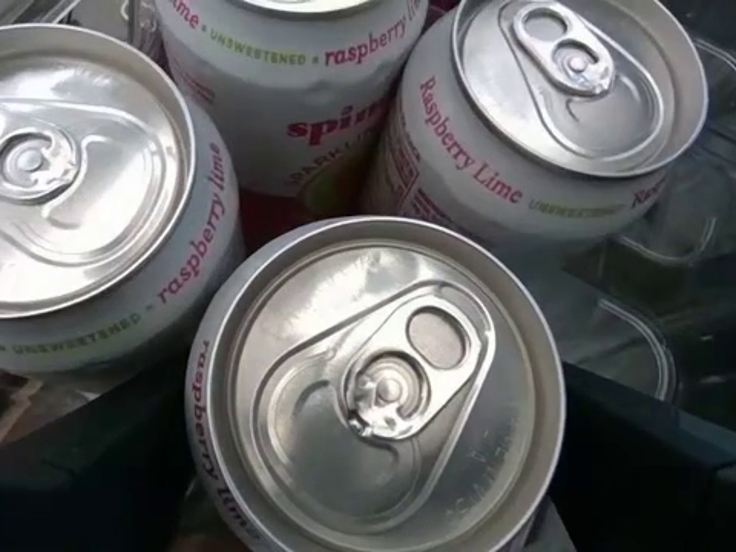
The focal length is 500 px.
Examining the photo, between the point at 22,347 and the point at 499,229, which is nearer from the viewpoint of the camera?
the point at 22,347

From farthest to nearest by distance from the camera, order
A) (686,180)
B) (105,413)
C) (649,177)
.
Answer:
(686,180) > (649,177) > (105,413)

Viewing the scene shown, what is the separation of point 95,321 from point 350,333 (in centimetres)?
4.2

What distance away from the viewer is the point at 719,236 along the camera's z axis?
0.815 feet

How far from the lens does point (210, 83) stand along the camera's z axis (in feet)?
0.349

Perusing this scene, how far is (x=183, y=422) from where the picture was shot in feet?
0.278

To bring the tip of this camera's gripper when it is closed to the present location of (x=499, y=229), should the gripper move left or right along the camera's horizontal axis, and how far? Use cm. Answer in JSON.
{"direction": "right", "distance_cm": 2.7}

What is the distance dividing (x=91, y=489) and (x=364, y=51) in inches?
3.61

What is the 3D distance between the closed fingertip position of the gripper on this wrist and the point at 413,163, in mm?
47

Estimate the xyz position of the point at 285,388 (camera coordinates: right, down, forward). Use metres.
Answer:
(-0.013, 0.018, 0.077)

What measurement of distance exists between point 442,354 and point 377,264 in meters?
0.018

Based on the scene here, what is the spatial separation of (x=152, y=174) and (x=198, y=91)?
39 millimetres

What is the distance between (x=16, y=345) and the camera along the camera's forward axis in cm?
7.5

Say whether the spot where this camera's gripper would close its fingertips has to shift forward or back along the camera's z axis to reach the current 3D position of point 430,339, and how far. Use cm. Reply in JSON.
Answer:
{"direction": "back", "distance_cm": 2.9}

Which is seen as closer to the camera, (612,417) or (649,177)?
(612,417)

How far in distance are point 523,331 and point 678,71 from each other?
70 millimetres

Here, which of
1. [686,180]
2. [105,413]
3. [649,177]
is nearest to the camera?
[105,413]

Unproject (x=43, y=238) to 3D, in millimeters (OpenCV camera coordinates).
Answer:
(-52, -6, 75)

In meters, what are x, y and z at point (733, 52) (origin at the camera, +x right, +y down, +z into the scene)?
(0.198, -0.121, 0.287)

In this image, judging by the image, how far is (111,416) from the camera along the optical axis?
69 millimetres

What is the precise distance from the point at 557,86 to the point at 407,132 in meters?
0.031

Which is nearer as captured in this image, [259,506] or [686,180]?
[259,506]

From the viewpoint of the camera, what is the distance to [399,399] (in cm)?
7.8

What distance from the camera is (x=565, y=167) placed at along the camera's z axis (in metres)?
0.097

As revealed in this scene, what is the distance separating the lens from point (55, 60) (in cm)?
8.7

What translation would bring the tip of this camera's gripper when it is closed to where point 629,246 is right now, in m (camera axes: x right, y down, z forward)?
(0.119, -0.034, 0.128)

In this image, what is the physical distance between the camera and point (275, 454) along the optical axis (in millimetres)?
75
